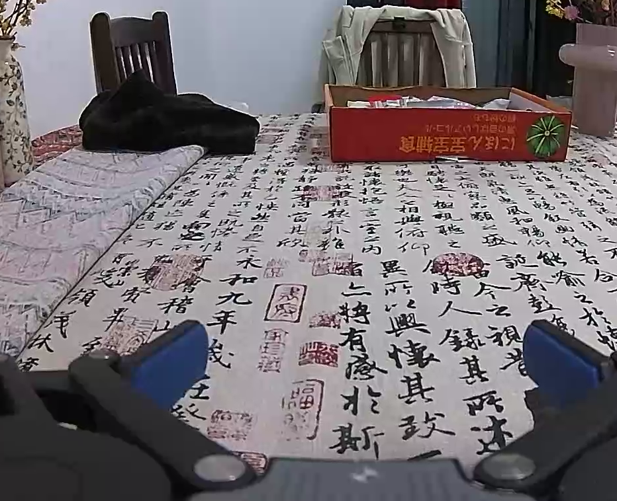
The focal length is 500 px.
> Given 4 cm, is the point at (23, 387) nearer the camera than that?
no
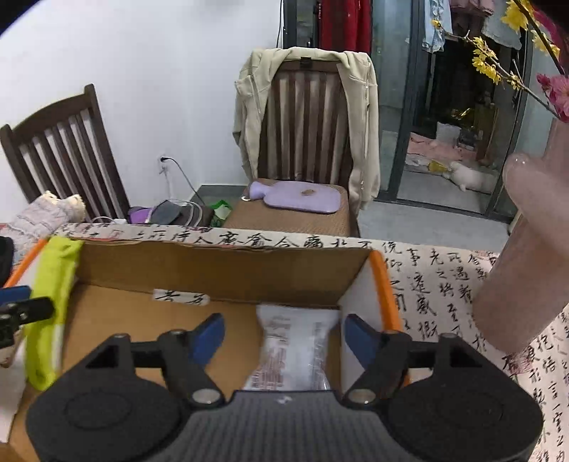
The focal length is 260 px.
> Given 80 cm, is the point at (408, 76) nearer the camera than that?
no
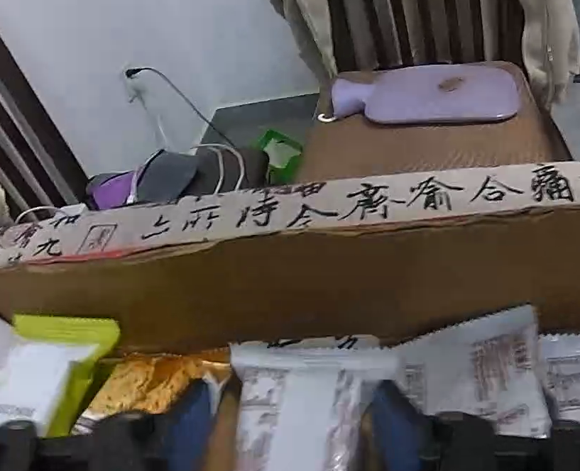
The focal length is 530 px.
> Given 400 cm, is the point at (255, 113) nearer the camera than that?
yes
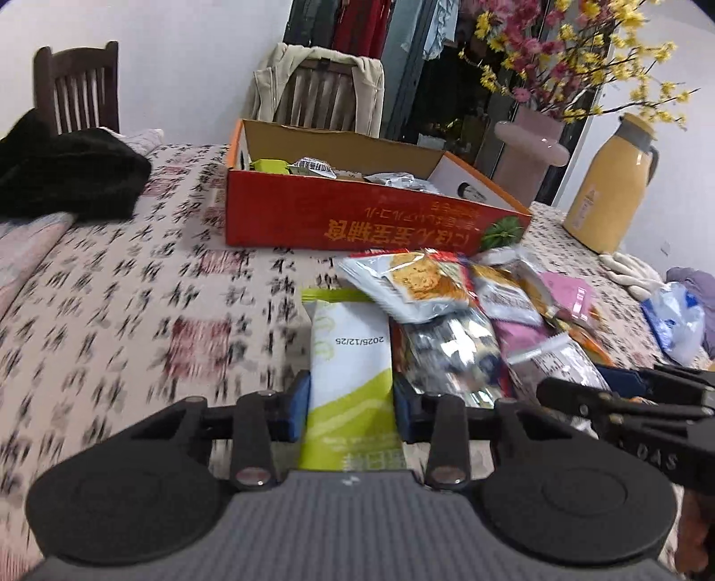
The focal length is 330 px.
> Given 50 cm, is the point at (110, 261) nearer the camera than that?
yes
